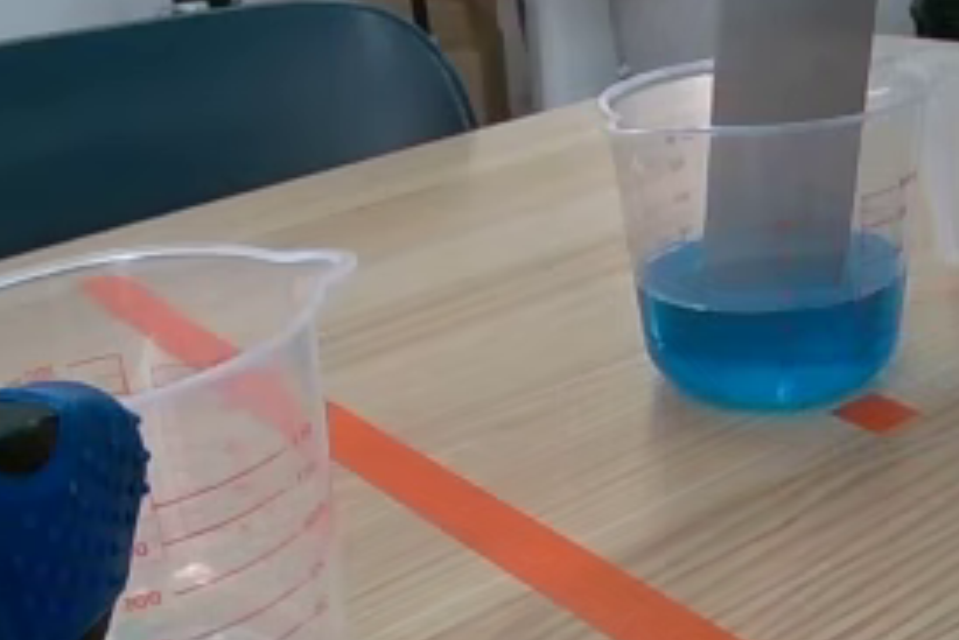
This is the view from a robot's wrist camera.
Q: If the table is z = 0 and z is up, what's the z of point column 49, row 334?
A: Its height is 7.4 centimeters.
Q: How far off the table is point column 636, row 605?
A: It's 0.0 centimeters up.
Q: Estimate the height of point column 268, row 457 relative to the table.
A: Its height is 6.6 centimeters.
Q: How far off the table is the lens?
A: The camera is at 17.4 centimeters.
